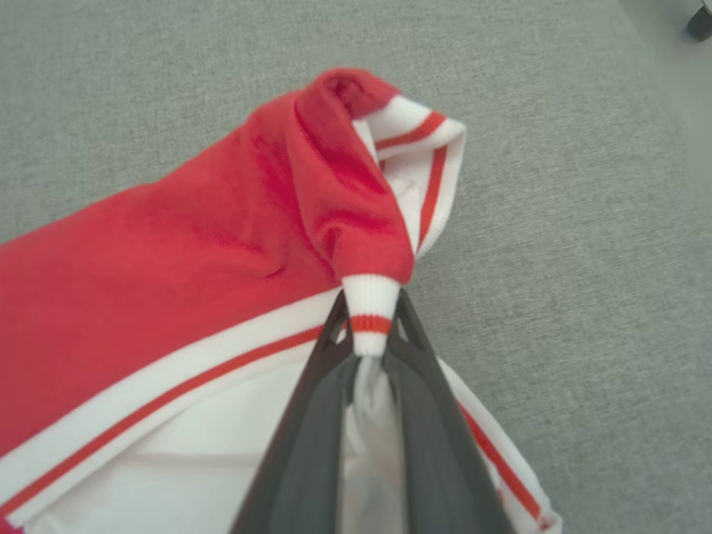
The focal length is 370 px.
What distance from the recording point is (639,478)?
120 millimetres

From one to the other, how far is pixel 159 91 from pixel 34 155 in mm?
60

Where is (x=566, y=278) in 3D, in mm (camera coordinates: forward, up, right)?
(133, -4, 77)

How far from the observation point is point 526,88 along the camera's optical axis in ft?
0.50

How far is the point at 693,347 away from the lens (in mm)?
128

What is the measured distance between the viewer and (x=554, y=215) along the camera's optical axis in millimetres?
139

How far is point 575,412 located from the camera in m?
0.12

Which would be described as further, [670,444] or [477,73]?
[477,73]

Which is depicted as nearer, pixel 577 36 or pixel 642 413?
pixel 642 413

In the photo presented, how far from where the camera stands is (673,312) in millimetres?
130

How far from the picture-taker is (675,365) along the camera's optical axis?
0.415ft

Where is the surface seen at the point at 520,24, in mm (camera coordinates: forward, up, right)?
(161, 109, 74)

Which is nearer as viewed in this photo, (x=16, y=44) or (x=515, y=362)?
(x=515, y=362)

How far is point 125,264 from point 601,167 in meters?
0.18

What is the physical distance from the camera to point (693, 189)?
0.14 m

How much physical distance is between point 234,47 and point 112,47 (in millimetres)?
60

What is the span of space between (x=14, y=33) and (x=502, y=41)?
238 millimetres

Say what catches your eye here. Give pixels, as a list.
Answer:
- garment [142, 296]
